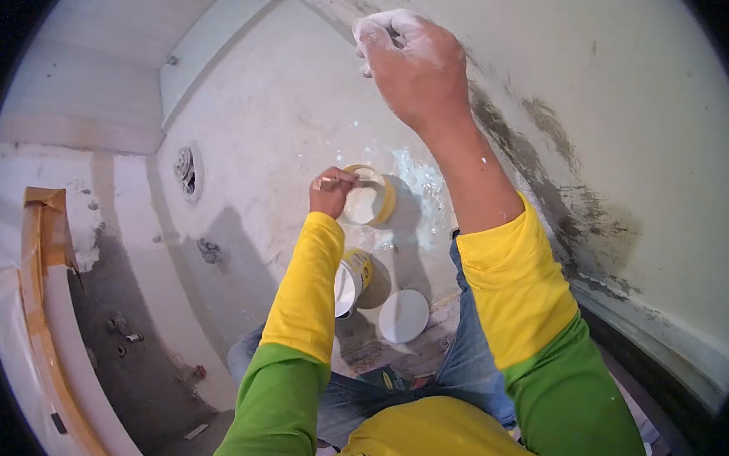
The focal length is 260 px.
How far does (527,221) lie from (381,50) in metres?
0.167

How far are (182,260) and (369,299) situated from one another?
3.307ft

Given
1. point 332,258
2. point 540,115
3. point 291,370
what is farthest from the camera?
point 332,258

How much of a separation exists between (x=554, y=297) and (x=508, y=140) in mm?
233

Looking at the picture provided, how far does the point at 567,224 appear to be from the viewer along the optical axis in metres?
0.264

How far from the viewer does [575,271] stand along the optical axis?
29.1 centimetres

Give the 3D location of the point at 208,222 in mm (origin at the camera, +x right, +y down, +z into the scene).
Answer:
(-746, -32, 1059)

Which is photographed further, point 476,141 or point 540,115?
point 540,115

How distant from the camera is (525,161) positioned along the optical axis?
0.292 m

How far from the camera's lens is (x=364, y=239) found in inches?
32.56

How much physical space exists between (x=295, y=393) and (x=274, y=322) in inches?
4.57

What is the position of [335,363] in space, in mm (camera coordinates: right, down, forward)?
(-99, 454, 768)

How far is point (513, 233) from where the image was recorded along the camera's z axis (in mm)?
170

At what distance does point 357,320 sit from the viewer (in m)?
0.846

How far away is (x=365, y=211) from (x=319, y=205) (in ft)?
0.922

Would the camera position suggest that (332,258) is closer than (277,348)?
No

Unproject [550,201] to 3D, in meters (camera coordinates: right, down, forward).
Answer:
(0.259, -0.039, 0.286)

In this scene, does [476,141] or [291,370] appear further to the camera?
[291,370]

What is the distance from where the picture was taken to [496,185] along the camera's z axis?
166 millimetres

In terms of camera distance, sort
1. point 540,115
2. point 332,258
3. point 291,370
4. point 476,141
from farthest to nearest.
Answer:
point 332,258 → point 291,370 → point 540,115 → point 476,141

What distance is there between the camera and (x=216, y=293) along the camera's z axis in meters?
1.052

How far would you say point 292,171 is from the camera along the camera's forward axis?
90.4cm

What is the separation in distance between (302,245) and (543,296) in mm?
351
